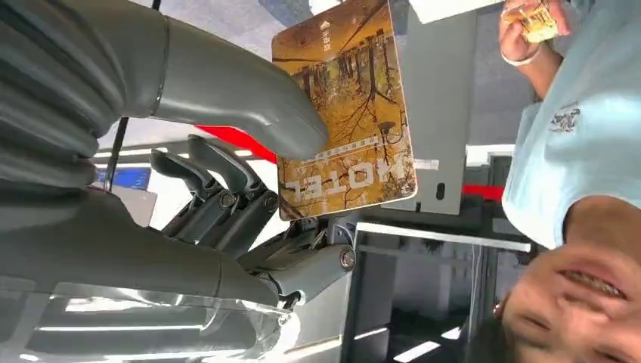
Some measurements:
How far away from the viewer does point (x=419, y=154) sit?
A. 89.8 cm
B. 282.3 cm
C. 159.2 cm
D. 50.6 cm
A. 89.8 cm
